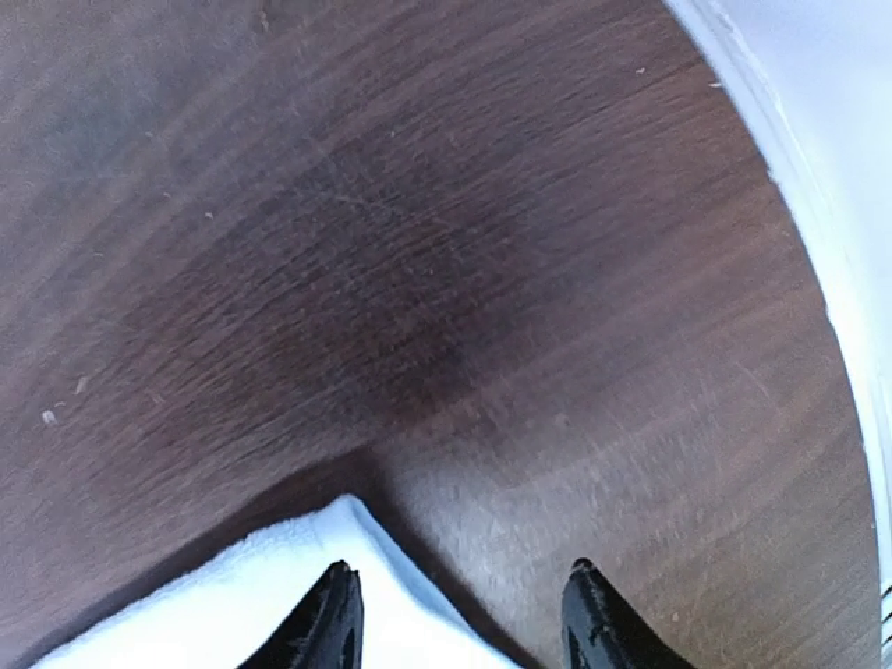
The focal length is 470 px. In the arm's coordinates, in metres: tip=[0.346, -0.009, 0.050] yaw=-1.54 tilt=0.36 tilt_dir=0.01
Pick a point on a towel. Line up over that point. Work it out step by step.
Towel: at (209, 619)
Where the gripper would land: (459, 518)
Error right in the image ≈ -0.087 m
Error up in the image ≈ -0.045 m
Image right, in the arm's axes = (cos(yaw), sin(yaw)) = (cos(-1.54), sin(-1.54)) = (0.031, -1.000)
Image up, in the arm's axes = (-sin(yaw), cos(yaw)) = (1.000, 0.031)
Move = error right * image right + error up * image up = -0.087 * (0.031, -1.000) + (-0.045) * (1.000, 0.031) = (-0.048, 0.086) m
Target = tip + move = (0.346, -0.009) + (-0.048, 0.086) = (0.298, 0.077) m
Length of the move = sqrt((-0.048)^2 + 0.086^2) = 0.098 m
Lined up before moving (within 0.02 m)? 0.098 >= 0.02, so no
